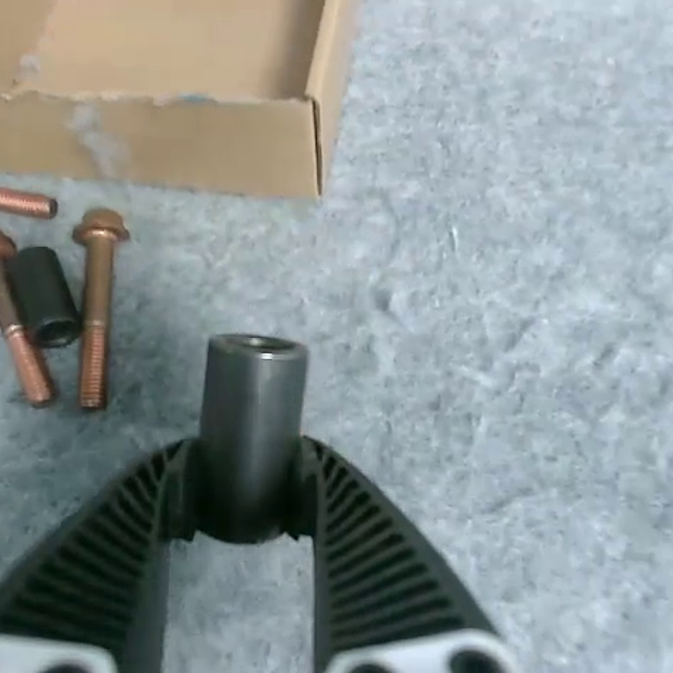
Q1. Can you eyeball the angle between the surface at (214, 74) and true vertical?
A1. 90°

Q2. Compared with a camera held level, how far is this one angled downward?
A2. 65°

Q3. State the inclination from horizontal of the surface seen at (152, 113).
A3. 90°

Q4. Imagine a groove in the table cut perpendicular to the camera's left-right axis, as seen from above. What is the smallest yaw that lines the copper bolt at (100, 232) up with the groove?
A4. 1°

